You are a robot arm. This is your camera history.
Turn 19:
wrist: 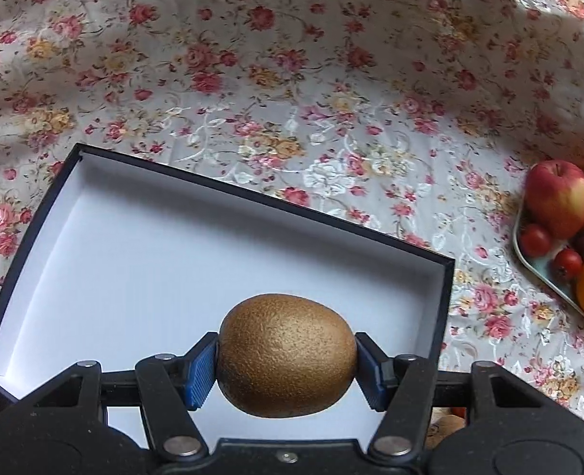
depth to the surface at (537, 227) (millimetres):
284
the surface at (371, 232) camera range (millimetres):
247
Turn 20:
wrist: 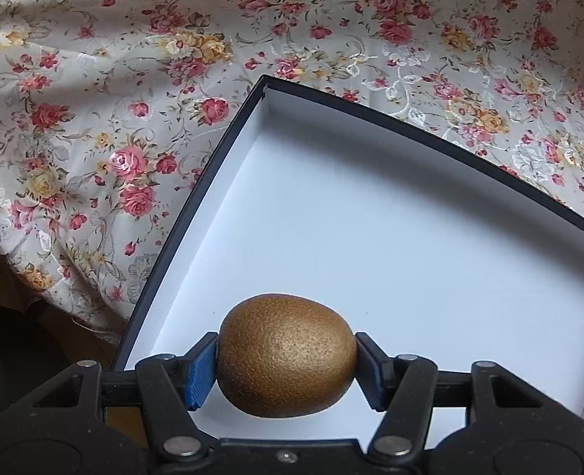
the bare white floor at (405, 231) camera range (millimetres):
223
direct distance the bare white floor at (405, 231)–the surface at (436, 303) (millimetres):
50
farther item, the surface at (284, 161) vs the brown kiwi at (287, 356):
surface at (284, 161)
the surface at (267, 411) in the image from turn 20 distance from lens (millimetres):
118
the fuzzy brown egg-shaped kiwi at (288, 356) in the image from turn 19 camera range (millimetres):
115
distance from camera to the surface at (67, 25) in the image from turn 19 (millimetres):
233
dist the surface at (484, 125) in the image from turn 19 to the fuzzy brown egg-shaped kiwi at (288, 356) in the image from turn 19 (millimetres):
368
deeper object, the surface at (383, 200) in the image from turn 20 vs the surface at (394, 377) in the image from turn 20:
surface at (383, 200) in the image from turn 20
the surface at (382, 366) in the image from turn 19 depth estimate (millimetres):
103
